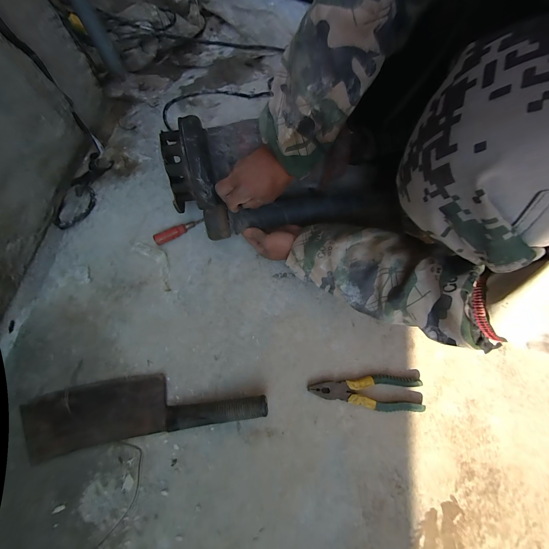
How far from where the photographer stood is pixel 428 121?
0.543ft

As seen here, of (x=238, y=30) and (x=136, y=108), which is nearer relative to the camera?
(x=136, y=108)

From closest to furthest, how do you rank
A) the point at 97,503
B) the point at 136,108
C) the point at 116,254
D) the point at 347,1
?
1. the point at 347,1
2. the point at 97,503
3. the point at 116,254
4. the point at 136,108

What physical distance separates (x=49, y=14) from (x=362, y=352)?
0.864 m

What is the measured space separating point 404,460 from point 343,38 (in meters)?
0.577

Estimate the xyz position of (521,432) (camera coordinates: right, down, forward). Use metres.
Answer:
(0.410, 0.263, 0.406)

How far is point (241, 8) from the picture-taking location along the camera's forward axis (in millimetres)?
741

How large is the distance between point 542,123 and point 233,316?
16.92 inches

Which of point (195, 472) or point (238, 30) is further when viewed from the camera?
point (238, 30)

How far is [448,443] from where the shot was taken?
405 millimetres

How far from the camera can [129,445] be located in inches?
15.15

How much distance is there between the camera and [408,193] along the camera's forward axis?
198mm

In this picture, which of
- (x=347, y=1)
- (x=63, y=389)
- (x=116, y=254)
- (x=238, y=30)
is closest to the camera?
(x=347, y=1)

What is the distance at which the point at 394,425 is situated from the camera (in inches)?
16.23

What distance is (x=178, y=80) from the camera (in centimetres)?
67.2

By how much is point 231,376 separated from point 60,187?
1.746ft

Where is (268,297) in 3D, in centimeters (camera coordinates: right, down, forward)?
(-1.1, 4.5, 47.5)

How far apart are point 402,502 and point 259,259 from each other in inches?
18.10

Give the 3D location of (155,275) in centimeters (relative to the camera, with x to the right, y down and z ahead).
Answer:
(-23.4, 0.2, 48.0)

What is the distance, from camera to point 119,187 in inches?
21.14

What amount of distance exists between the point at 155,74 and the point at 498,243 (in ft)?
2.898

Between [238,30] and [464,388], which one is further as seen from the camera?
[238,30]

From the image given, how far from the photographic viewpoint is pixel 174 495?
1.217ft
